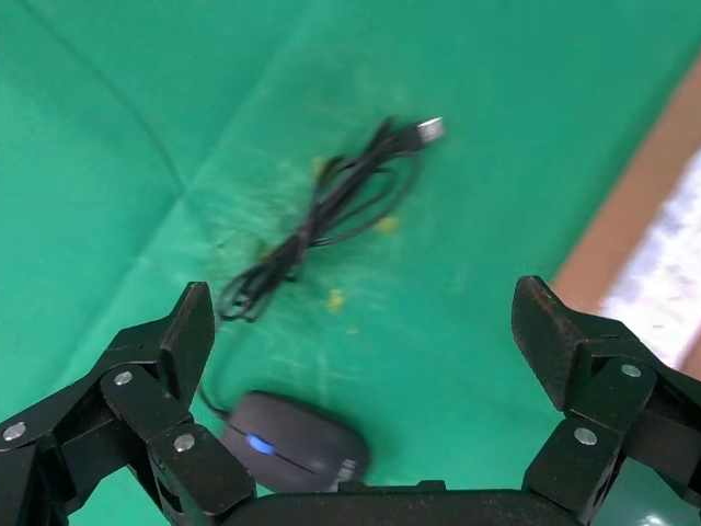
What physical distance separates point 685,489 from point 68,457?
12.2 cm

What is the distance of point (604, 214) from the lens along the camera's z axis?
1.174 feet

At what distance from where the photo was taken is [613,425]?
3.31 inches

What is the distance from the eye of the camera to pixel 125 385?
0.311 ft

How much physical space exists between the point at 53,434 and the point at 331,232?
0.757 feet

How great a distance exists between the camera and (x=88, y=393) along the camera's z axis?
0.096 meters

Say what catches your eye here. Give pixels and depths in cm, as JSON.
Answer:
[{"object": "small black oval wired mouse", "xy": [297, 442], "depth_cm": 31.8}]

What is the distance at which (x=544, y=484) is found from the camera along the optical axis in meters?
0.072

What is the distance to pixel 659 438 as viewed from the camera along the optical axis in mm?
98

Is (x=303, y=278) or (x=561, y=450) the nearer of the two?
(x=561, y=450)

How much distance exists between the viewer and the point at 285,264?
11.66 inches

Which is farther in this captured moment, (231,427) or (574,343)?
(231,427)

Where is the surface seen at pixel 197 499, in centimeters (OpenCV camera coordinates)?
(-2.3, 3.5, 6.9)

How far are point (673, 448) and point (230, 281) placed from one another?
0.241 m

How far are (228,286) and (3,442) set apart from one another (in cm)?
21.4

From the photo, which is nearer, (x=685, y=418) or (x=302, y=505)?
(x=302, y=505)

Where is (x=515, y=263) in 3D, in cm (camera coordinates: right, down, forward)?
(11.9, 0.1, 35.2)

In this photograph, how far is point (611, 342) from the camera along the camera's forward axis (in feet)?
0.371
